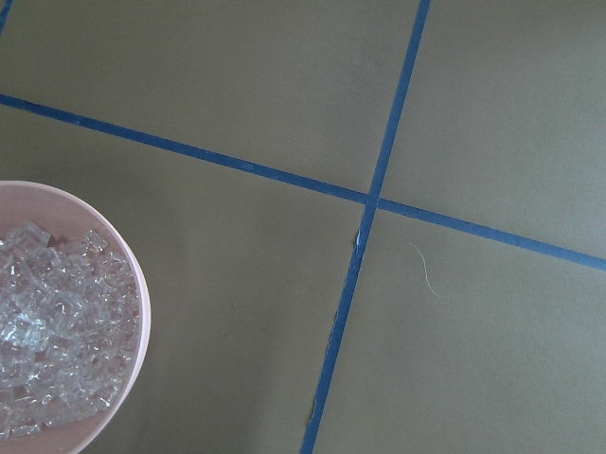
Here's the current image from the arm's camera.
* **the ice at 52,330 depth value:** 33.5cm
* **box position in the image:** can't see any box
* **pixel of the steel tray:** no steel tray in this image
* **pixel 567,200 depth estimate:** 40.8cm
